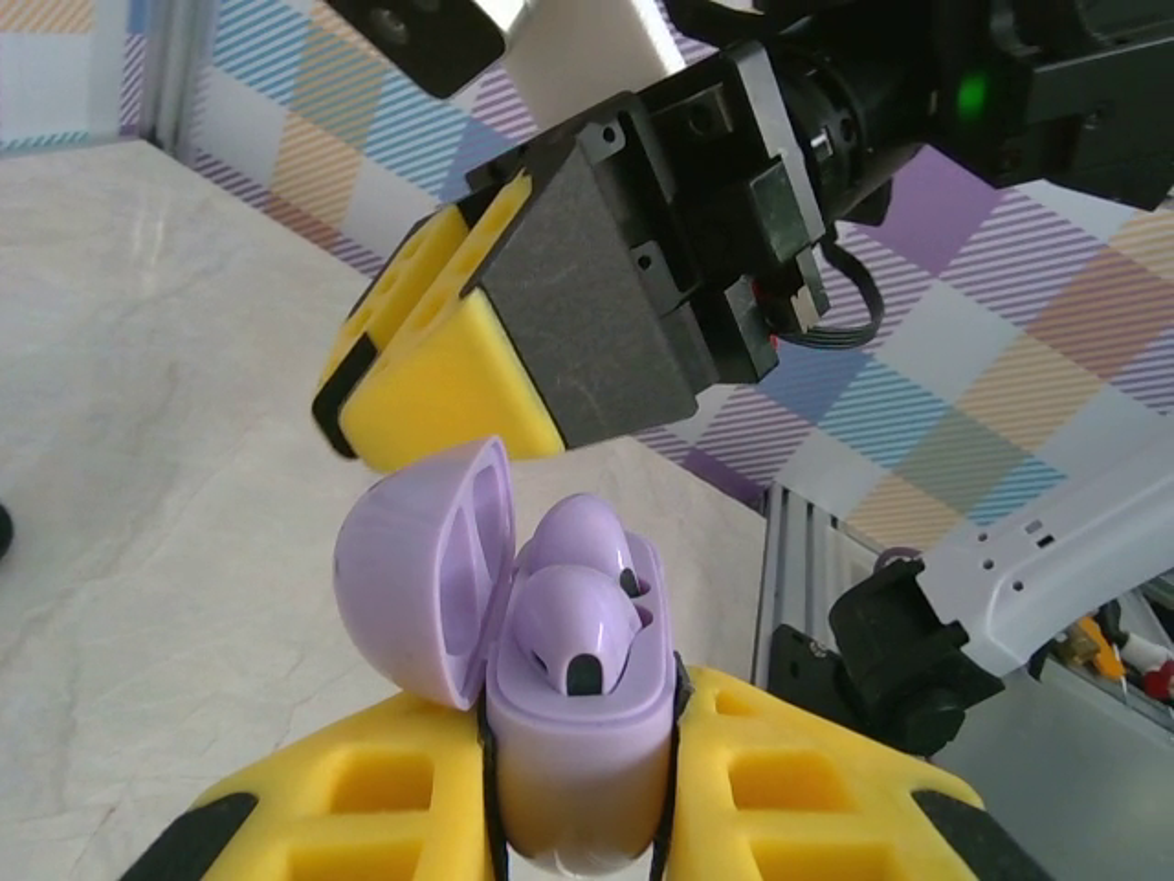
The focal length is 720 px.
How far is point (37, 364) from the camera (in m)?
0.44
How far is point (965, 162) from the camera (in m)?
0.21
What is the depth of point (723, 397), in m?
0.73
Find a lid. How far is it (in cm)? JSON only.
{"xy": [426, 540], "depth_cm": 7.0}
